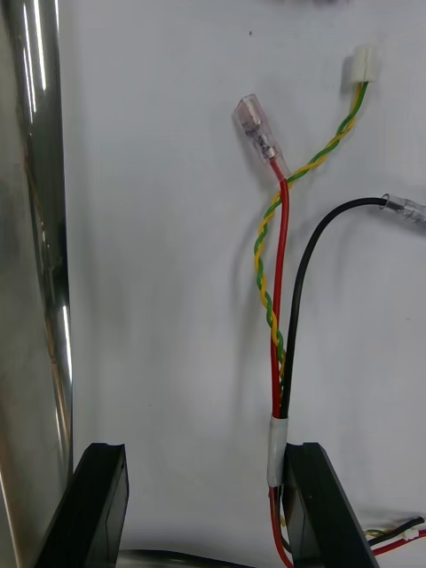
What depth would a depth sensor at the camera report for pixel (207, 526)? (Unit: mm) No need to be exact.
156

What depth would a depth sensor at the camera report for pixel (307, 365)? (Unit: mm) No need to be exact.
124

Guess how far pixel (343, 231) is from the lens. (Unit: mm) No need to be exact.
107

